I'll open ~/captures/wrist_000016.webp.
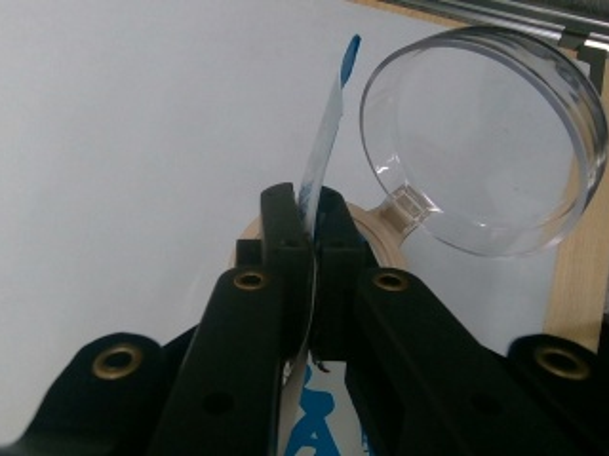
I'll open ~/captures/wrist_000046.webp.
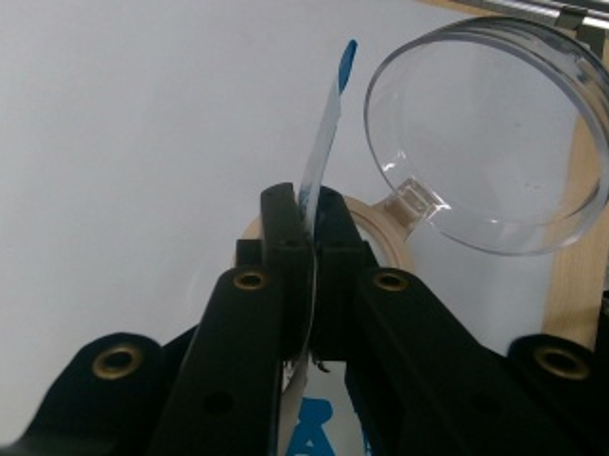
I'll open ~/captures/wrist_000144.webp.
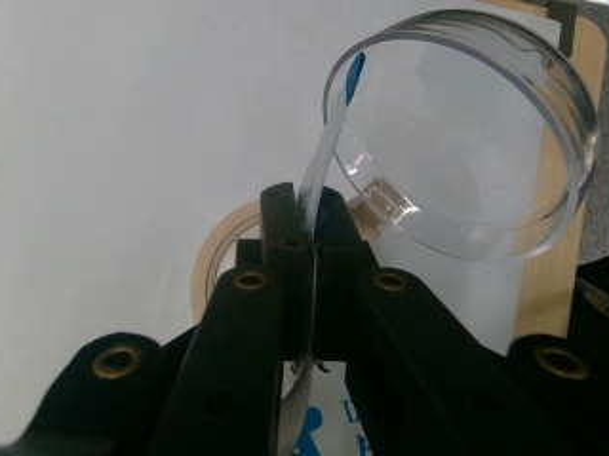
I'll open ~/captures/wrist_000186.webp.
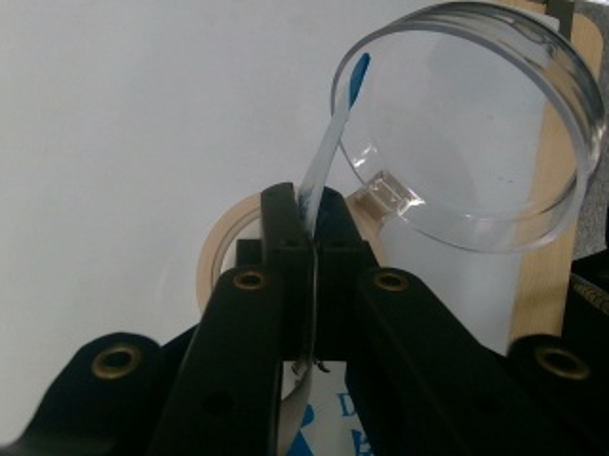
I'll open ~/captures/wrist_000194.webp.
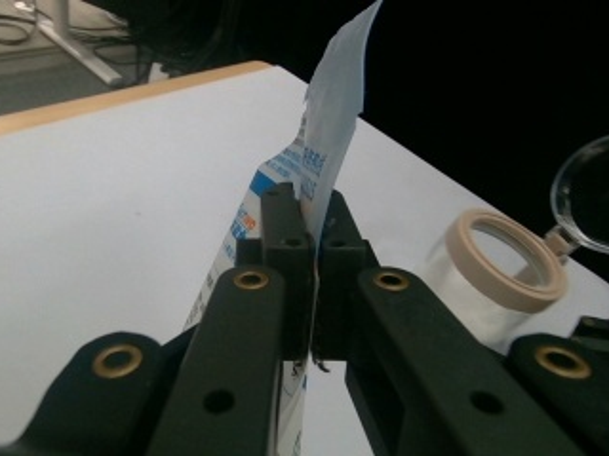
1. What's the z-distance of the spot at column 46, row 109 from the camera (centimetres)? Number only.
38.5
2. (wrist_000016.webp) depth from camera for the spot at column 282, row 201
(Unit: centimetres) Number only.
11.1
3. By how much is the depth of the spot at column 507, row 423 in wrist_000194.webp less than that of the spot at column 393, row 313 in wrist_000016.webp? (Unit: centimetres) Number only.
2.1
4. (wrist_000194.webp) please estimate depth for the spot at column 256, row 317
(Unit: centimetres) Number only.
6.8
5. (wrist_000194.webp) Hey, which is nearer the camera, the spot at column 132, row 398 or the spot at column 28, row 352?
spot at column 132, row 398
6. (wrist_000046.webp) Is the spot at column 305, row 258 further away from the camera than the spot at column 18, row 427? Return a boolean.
false
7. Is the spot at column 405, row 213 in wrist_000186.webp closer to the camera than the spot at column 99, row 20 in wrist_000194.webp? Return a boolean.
true
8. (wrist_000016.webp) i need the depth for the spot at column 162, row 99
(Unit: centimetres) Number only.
30.8
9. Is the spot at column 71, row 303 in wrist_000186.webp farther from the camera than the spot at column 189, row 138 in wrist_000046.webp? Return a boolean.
false
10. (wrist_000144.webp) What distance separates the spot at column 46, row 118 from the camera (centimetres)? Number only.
26.8
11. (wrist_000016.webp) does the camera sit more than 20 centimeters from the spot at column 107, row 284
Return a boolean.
true
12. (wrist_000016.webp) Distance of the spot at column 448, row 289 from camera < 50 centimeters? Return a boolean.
true
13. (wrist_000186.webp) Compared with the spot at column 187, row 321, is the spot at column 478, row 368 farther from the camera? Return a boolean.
false
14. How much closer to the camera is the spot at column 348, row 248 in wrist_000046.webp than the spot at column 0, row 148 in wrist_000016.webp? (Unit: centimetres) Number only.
20.1
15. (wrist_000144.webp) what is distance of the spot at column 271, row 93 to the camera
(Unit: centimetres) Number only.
28.6
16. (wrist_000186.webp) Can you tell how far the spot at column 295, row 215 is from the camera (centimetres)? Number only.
10.2
